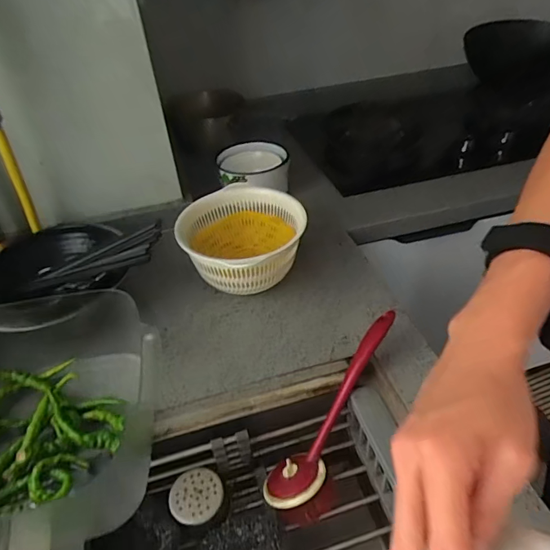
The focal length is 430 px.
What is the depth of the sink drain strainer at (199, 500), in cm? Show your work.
Edges: (196, 468), (196, 526)
True size ≈ 6.6 cm
Size in pixels = 526 - 468 = 58 px
Distance = focal length × true size / size in pixels = 430 × 6.6 / 58 = 48.9 cm
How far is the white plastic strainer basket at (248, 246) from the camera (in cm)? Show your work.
Edges: (174, 227), (306, 227)
True size ≈ 20.7 cm
Size in pixels = 306 - 174 = 132 px
Distance = focal length × true size / size in pixels = 430 × 20.7 / 132 = 67.4 cm
